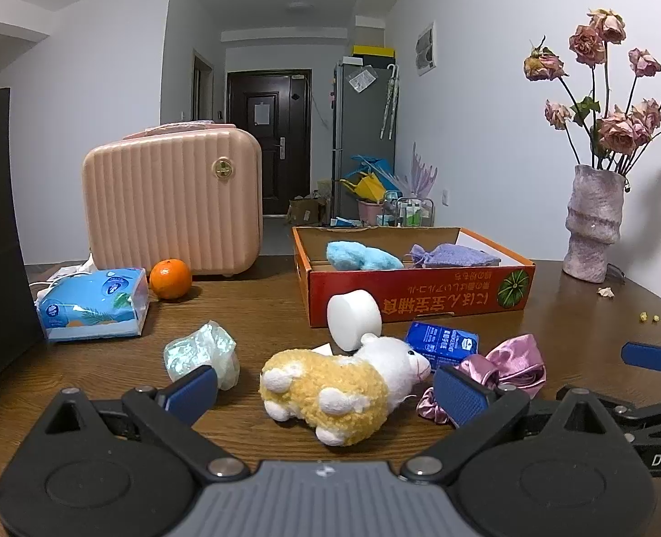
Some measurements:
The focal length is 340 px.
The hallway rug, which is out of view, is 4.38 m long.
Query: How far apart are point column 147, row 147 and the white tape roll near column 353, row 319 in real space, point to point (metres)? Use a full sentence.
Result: The estimated distance from the white tape roll near column 353, row 319 to point column 147, row 147 is 0.393 meters.
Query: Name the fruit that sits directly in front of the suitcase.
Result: An orange
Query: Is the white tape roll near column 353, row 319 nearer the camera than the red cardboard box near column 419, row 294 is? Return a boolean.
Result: True
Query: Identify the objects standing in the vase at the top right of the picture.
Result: Dried pink roses
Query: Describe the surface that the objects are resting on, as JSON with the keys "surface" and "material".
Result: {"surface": "table", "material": "brown wood"}
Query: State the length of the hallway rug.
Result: 4.38 m
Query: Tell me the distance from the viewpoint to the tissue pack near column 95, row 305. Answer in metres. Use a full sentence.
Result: In this image, the depth of the tissue pack near column 95, row 305 is roughly 0.319 meters.
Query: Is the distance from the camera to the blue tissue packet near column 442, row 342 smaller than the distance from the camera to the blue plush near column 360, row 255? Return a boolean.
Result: True
